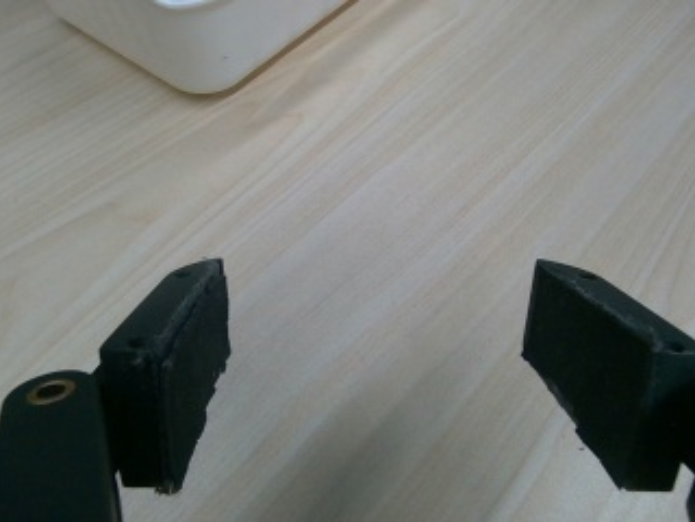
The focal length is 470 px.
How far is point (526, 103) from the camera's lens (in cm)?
22.0

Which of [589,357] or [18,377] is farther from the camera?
[18,377]

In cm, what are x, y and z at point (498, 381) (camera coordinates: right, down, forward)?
(4.9, 3.9, 15.3)

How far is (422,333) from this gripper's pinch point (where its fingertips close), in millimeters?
54

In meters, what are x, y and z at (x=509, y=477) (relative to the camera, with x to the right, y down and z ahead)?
(0.047, 0.063, 0.138)

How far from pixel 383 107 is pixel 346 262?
0.278 feet

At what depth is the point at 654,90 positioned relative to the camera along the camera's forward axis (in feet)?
0.737

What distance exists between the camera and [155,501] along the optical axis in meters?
0.132

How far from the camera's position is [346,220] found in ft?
0.606

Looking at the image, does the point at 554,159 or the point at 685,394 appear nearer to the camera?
the point at 685,394

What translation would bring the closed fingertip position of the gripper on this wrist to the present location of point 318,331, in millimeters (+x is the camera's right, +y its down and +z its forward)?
(-17, 17, 47)

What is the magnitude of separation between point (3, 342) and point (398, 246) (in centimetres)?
14.3

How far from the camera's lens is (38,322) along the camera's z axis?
0.530ft

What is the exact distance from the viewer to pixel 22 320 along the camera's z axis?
162 mm

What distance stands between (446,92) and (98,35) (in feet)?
0.555

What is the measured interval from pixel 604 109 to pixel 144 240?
209 mm

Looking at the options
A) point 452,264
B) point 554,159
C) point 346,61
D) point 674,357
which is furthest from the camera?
point 346,61

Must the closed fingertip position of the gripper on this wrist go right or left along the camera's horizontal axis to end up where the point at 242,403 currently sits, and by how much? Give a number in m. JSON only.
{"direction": "left", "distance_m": 0.040}

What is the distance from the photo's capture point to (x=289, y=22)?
0.219 meters

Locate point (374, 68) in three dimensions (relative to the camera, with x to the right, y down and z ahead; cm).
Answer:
(1.3, -9.4, 23.2)

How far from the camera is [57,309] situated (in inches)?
6.46

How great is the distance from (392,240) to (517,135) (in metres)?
0.080

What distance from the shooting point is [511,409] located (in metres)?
0.148

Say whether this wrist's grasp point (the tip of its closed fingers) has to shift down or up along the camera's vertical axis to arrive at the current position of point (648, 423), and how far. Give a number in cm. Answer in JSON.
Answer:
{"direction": "down", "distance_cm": 1.6}

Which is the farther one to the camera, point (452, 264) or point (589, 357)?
point (452, 264)

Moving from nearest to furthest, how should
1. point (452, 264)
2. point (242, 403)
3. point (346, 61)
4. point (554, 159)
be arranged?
1. point (242, 403)
2. point (452, 264)
3. point (554, 159)
4. point (346, 61)

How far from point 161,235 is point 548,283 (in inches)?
5.59
